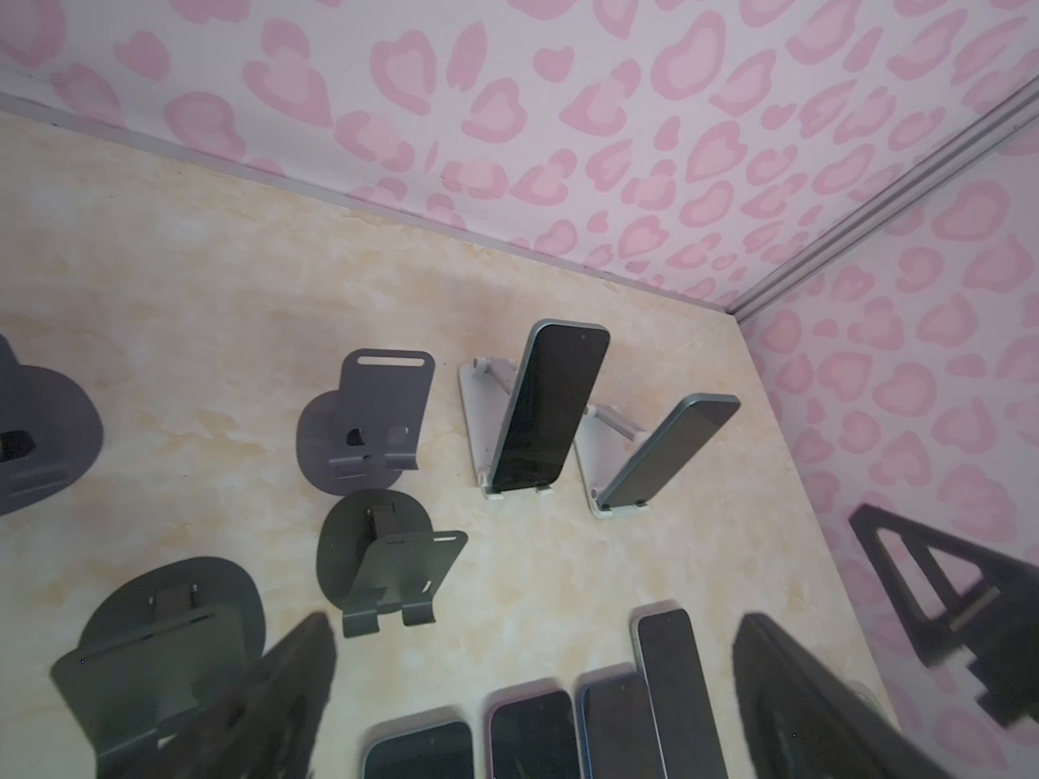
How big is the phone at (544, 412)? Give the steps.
True size ≈ 14.5 cm
Opposite edges: (519, 488), (574, 322)
Apparent size = √((574 − 519)² + (488 − 322)²) = 175 px
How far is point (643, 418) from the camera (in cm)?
53.4
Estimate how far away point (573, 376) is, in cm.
34.0
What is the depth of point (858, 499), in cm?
64.8
